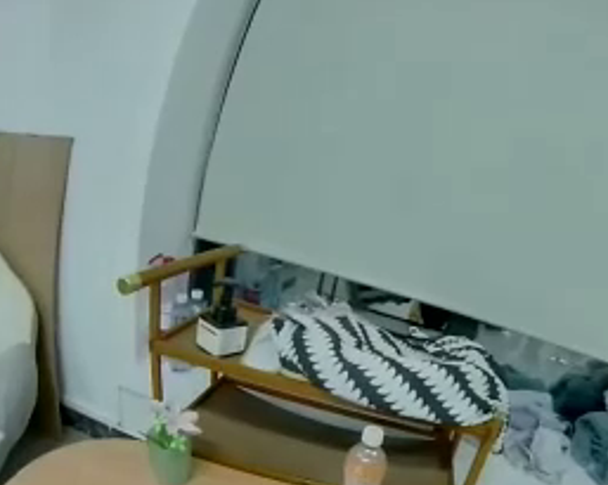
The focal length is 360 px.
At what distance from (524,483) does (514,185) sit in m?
0.907

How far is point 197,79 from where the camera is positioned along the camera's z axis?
111.5cm

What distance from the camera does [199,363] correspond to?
2.202 feet

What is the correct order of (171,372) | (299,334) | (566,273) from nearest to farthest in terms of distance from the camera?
(299,334) → (566,273) → (171,372)

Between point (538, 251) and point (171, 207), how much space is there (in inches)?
42.29

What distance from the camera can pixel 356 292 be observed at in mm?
1649

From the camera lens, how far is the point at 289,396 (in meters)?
0.943

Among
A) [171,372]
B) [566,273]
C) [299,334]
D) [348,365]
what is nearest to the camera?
[348,365]

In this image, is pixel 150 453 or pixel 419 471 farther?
pixel 419 471

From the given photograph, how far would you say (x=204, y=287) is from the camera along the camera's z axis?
139.3cm

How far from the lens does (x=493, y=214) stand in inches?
36.54

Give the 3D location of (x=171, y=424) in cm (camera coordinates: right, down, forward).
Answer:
(-24.2, 28.2, 58.9)

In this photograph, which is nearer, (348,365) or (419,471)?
(348,365)

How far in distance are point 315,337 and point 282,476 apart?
29.6 centimetres

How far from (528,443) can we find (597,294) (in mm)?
521

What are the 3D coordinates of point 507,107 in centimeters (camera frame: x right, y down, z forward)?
(51.2, -40.9, 90.6)

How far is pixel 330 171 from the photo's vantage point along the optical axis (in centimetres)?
109.6

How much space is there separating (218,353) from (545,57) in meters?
1.095

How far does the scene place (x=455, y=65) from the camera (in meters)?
0.958

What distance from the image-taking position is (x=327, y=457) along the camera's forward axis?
0.752 metres

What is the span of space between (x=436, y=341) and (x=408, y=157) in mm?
546

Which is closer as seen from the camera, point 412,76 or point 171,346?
point 171,346

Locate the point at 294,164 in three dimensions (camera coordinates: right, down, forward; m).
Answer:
(-0.031, -0.225, 1.135)
